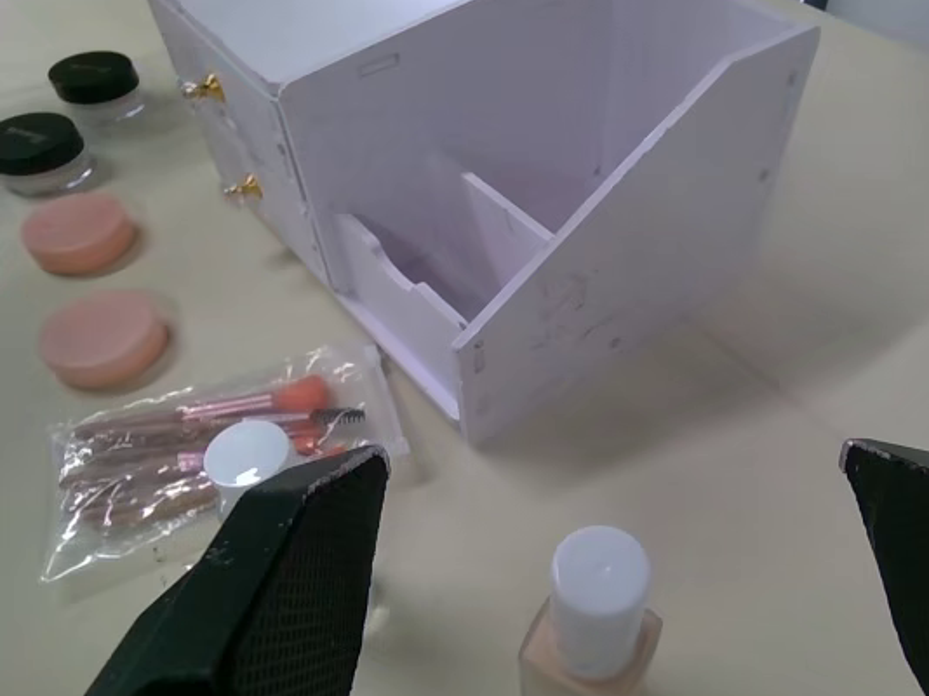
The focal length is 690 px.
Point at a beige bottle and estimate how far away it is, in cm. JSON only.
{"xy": [588, 644], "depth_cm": 16.2}
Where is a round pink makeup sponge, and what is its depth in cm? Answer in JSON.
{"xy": [106, 338], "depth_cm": 32.8}
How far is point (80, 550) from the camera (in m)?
0.27
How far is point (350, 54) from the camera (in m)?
0.27
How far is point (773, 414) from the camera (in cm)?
32.1
